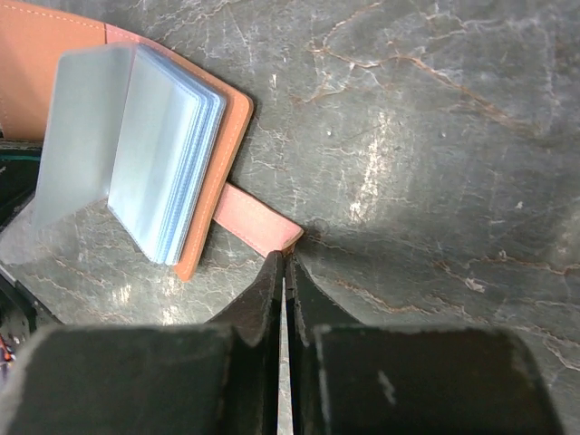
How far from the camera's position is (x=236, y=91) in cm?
15.3

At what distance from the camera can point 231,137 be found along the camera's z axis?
0.519 ft

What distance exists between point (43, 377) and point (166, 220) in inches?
5.88

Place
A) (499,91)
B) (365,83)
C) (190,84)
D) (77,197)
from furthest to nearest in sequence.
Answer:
(77,197), (190,84), (365,83), (499,91)

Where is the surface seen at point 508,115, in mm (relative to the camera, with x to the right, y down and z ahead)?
(66, -31, 105)

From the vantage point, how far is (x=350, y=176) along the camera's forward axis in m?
0.137

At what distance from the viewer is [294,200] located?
15.4 cm

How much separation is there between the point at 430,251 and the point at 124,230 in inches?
7.58

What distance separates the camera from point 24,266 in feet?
1.157

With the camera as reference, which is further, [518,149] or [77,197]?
[77,197]

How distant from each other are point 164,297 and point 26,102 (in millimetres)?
135

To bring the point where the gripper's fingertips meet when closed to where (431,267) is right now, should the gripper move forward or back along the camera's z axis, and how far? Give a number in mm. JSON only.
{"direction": "back", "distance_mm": 23}

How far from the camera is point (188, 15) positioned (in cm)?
16.7

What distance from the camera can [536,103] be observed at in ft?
0.330

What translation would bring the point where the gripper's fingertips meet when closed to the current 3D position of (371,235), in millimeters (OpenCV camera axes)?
(34, -11, -12)

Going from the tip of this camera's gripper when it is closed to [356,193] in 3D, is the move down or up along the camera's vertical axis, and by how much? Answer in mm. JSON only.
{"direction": "up", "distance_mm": 27}

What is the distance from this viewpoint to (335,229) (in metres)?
0.145

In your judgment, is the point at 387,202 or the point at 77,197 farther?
the point at 77,197

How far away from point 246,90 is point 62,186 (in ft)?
0.336

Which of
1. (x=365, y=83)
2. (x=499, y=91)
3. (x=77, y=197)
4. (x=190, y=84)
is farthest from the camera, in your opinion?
(x=77, y=197)

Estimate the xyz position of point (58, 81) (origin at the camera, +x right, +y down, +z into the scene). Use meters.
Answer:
(-0.099, -0.059, 0.151)

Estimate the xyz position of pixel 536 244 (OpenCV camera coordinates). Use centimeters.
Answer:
(7.6, 0.8, 10.7)

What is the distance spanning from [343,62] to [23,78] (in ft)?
0.564

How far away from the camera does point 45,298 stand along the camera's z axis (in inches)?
13.24

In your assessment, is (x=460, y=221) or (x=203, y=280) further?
(x=203, y=280)

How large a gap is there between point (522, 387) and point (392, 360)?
0.011 meters

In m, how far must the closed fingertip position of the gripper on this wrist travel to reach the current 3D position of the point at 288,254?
0.007
